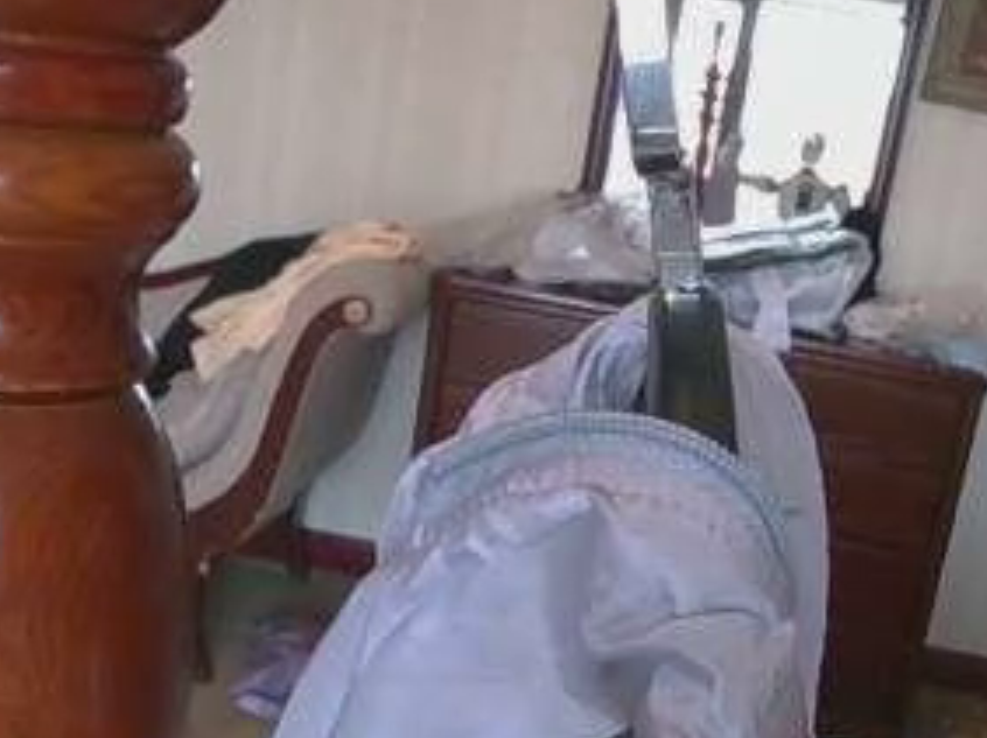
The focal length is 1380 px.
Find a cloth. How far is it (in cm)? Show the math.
Location: (243, 320)
Edges: (192, 349), (401, 228)
Size in pixels = √((401 − 192)² + (349 − 228)²) = 241 px
True size ≈ 49.0 cm
Depth = focal length × true size ÷ size in pixels = 1380 × 49.0 ÷ 241 = 280.6 cm
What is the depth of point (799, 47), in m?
3.151
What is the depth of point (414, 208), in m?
3.355
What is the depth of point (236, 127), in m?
3.339
